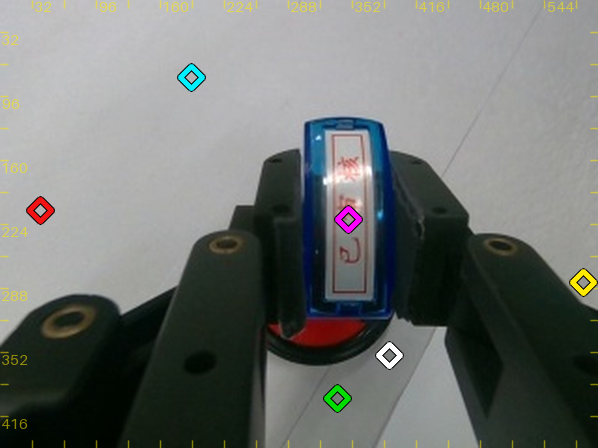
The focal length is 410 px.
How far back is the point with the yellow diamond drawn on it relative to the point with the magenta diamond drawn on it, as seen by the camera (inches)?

around 3.2 in

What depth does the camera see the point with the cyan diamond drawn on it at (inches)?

around 8.4 in

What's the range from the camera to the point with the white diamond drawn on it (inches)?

around 6.6 in

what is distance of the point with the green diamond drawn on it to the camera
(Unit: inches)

around 6.4 in

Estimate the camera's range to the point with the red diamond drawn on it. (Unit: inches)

around 7.4 in

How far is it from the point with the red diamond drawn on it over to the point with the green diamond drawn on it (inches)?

around 6.1 in

